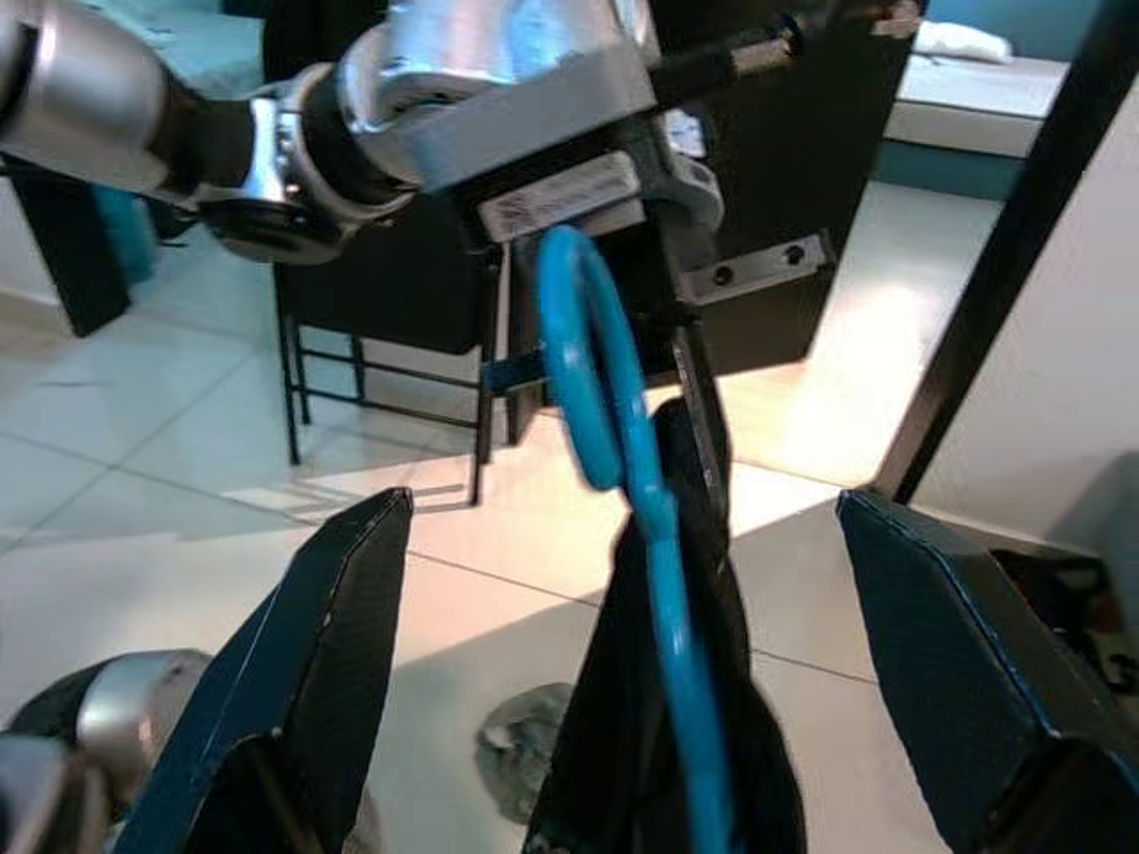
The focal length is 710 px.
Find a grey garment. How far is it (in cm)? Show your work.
Position in the image: (520, 730)
Edge pixels: (496, 804), (532, 689)
Size in pixels = sqrt((532 - 496)**2 + (804 - 689)**2) = 121 px
Actual size ~ 15.7 cm
Depth = focal length * actual size / size in pixels = 710 * 15.7 / 121 = 92.1 cm
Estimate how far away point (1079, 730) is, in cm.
6.4
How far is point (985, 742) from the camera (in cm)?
7.1
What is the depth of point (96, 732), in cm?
37.4
